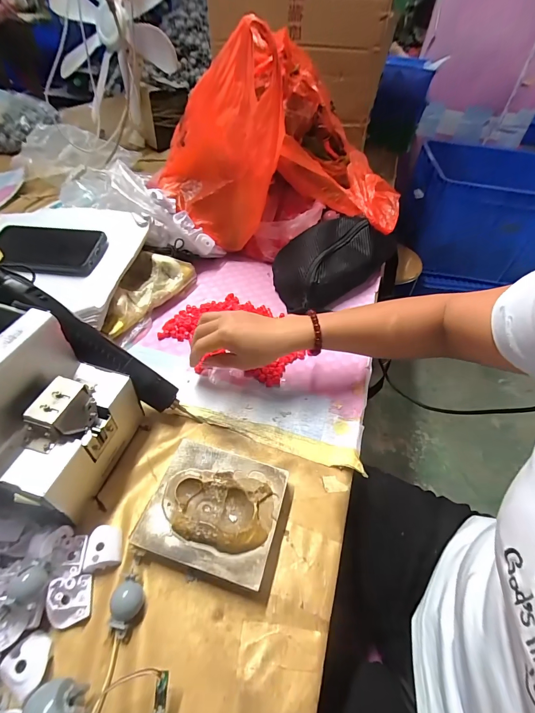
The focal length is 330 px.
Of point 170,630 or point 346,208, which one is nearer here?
point 170,630

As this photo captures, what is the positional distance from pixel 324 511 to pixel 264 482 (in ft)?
0.23

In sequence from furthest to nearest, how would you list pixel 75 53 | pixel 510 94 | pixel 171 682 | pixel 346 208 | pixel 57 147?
pixel 510 94
pixel 75 53
pixel 57 147
pixel 346 208
pixel 171 682

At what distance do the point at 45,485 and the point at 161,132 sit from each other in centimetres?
128.8

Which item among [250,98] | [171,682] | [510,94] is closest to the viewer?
[171,682]

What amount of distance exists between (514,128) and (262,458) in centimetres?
228.9

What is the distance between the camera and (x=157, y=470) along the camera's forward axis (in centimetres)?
34.2

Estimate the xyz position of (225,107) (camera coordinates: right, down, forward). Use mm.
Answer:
(-64, -381, 506)

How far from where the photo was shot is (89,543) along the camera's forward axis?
0.936 feet

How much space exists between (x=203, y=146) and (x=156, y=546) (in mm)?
592

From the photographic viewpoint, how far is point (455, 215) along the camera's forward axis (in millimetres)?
1282

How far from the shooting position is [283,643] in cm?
25.9

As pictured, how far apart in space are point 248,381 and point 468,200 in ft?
4.25

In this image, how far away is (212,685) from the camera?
0.24 metres

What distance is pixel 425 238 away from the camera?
1.31 metres

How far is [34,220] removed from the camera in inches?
23.06

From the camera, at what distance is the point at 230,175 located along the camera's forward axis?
613 millimetres

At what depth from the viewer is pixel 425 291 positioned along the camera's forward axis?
134.8 centimetres

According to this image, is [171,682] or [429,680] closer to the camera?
[171,682]

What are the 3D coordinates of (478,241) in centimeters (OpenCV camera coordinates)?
(83.7, -45.7, 131.0)

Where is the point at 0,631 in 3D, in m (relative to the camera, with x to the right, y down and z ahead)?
(-0.192, 0.198, 0.237)

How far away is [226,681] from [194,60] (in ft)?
7.85
